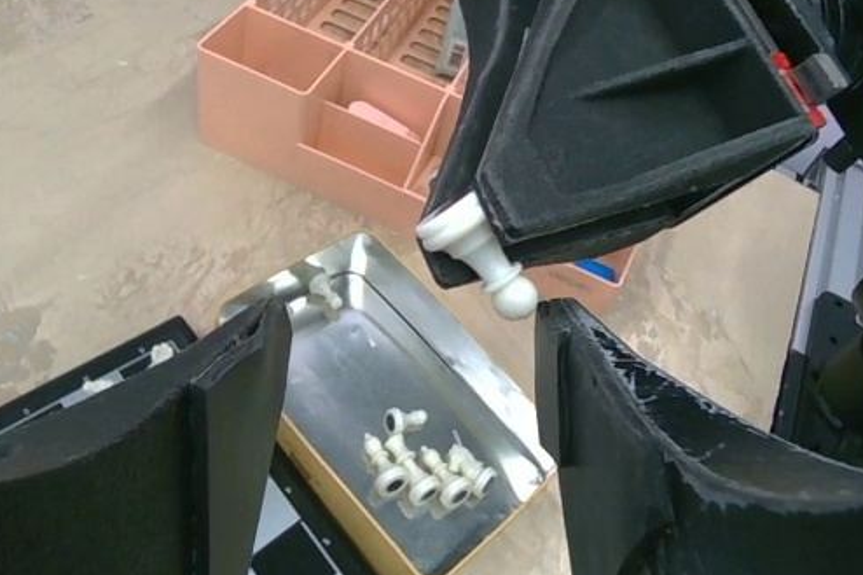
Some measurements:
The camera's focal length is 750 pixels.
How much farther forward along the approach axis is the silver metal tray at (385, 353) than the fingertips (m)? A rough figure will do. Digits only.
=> 0.16
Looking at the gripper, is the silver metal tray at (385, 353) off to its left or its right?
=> left
